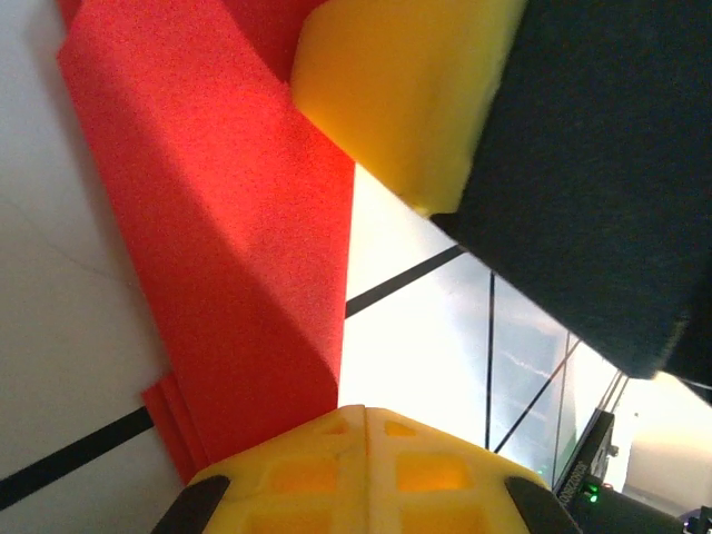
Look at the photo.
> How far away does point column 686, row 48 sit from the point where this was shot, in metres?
0.044 metres.
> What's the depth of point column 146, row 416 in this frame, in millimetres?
66 millimetres.
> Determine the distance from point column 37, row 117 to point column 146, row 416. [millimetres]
43 millimetres.
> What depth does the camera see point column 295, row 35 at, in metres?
0.070 metres.
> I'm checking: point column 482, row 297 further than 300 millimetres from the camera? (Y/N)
N.
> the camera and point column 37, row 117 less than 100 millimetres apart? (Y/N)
Y.
